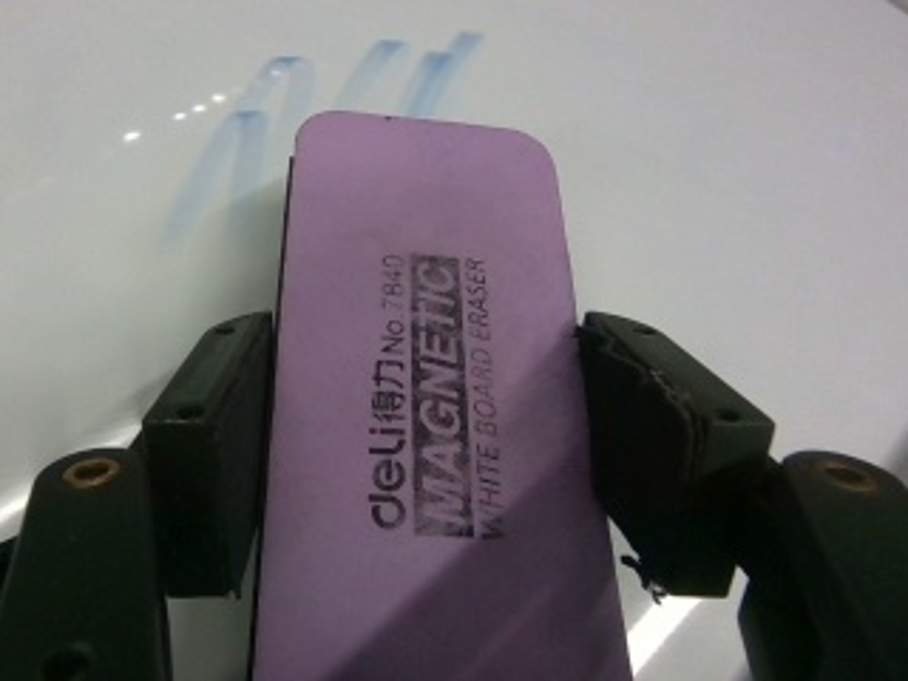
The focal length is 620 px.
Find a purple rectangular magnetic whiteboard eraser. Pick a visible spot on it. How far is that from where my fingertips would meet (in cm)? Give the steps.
Where the fingertips would meet: pixel (421, 381), depth ≈ 11.4 cm
Purple rectangular magnetic whiteboard eraser: pixel (438, 574), depth ≈ 7.6 cm
Forward = object depth − fingertip depth = 7.6 − 11.4 = -3.8 cm
Right of the fingertips ≈ -0.1 cm
Down from the fingertips ≈ 2.1 cm
Distance = √(forward² + right² + down²) = √((-3.8)² + (-0.1)² + 2.1²) = 4.3 cm
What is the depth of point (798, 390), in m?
0.142
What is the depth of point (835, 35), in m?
0.203
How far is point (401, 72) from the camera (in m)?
0.167
